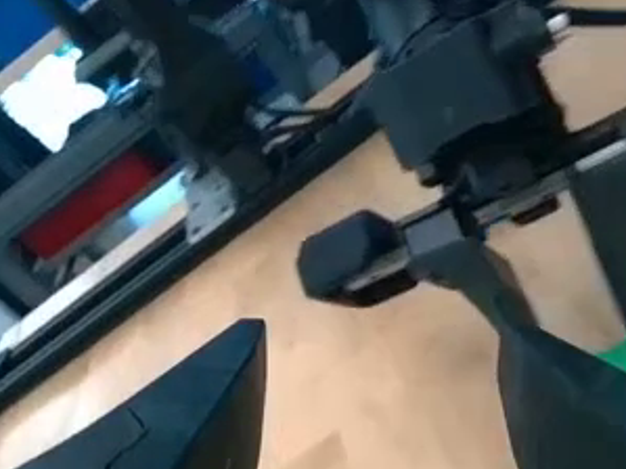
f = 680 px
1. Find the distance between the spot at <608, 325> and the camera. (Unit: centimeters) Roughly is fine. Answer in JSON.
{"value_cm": 31}
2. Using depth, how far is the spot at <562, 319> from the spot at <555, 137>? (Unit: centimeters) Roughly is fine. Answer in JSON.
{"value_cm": 11}
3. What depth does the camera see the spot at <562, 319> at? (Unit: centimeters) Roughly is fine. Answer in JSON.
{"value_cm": 33}
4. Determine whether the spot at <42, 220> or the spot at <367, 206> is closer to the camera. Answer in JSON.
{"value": "spot at <367, 206>"}
